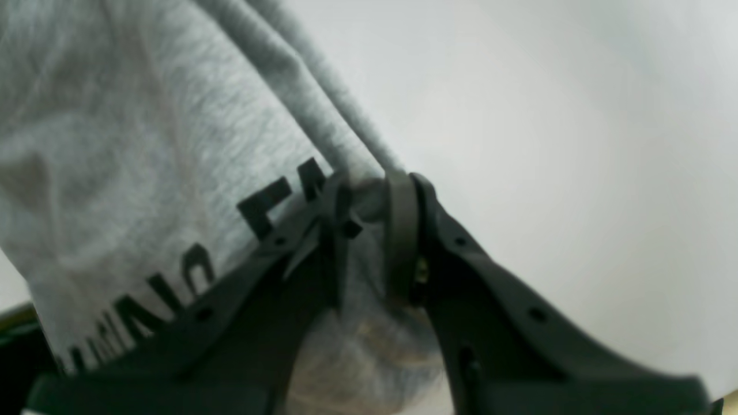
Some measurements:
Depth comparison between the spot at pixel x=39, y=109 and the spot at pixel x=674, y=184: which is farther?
the spot at pixel x=39, y=109
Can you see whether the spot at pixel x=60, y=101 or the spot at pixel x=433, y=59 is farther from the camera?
the spot at pixel x=60, y=101
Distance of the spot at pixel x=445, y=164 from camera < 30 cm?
yes
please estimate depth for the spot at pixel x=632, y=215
around 10.7 cm
